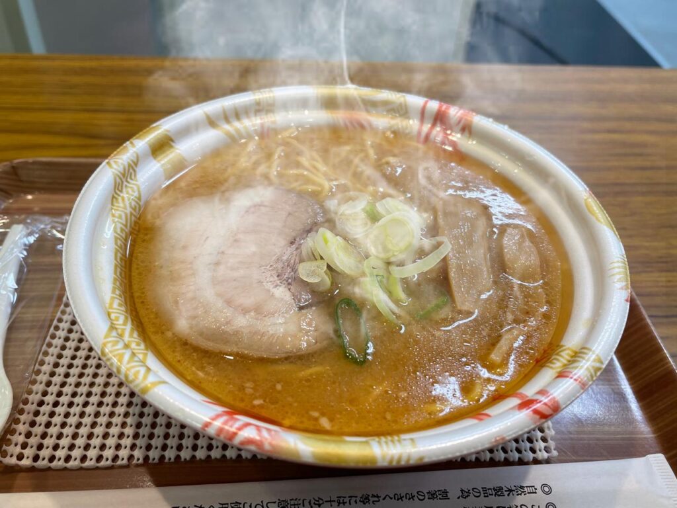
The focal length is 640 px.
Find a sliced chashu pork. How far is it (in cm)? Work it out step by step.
Position in the image: (238, 272)
Edges: (197, 198), (285, 355)
Size in pixels = √((285 − 197)² + (355 − 198)²) = 180 px
Actual size ≈ 6.6 cm
Distance from the camera = focal length × actual size ÷ size in pixels = 640 × 6.6 ÷ 180 = 23.5 cm
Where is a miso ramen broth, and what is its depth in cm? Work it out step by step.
Position in the image: (346, 279)
Edges: (130, 265), (570, 296)
Size in pixels = √((570 − 130)² + (296 − 265)²) = 441 px
Actual size ≈ 16.1 cm
Distance from the camera = focal length × actual size ÷ size in pixels = 640 × 16.1 ÷ 441 = 23.4 cm
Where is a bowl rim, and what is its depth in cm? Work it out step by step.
Position in the image: (335, 444)
Edges: (75, 309), (611, 350)
Size in pixels = √((611 − 75)² + (350 − 309)²) = 538 px
Actual size ≈ 15.5 cm
Distance from the camera = focal length × actual size ÷ size in pixels = 640 × 15.5 ÷ 538 = 18.4 cm
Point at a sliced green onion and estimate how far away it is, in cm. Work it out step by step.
Position in the image: (362, 332)
Edges: (343, 298), (362, 363)
Size in pixels = √((362 − 343)² + (363 − 298)²) = 68 px
Actual size ≈ 2.3 cm
Distance from the camera = focal length × actual size ÷ size in pixels = 640 × 2.3 ÷ 68 = 21.6 cm
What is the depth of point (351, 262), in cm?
23.1
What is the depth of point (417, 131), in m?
0.290
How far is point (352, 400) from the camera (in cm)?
20.5
